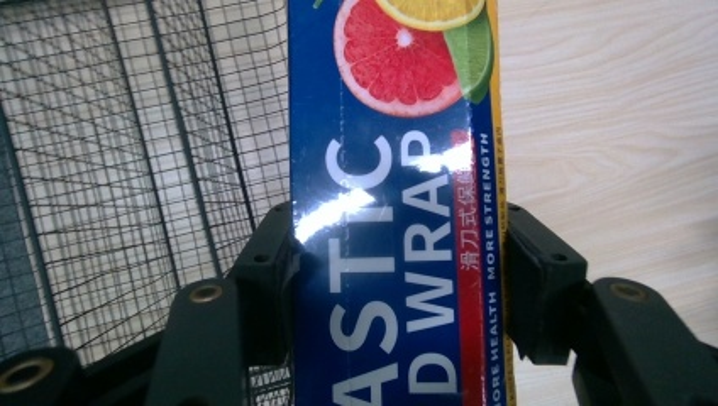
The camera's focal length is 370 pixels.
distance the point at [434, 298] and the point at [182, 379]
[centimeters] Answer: 5.0 centimeters
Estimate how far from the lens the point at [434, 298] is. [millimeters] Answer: 79 millimeters
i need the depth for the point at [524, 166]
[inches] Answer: 13.9 inches
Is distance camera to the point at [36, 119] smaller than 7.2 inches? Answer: No
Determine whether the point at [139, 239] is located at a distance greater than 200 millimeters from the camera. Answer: Yes
